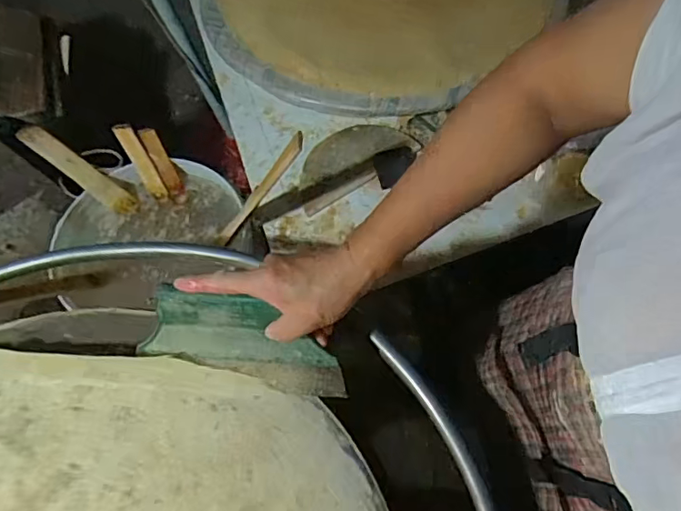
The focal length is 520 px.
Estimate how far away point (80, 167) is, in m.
0.781
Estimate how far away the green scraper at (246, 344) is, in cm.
48.1
